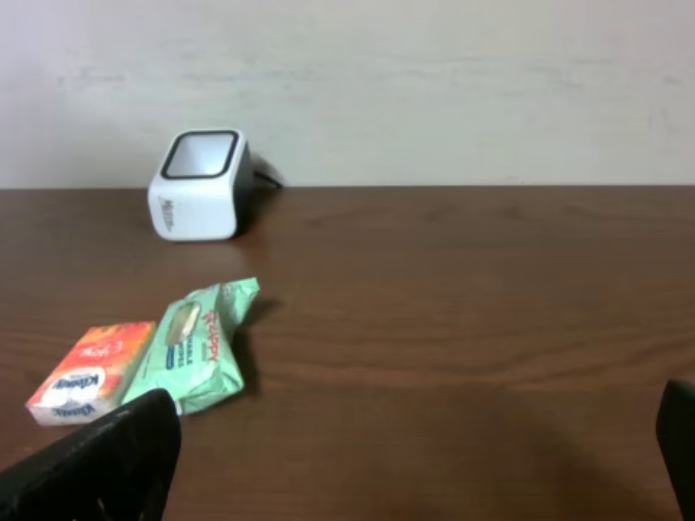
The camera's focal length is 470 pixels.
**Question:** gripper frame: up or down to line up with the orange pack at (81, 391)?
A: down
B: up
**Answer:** A

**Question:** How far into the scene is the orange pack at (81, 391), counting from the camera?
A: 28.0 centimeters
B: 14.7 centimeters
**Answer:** A

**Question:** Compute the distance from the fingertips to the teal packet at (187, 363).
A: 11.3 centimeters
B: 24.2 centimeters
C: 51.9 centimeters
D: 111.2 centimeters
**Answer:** B

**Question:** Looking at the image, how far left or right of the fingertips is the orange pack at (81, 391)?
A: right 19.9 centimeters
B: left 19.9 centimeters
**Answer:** B

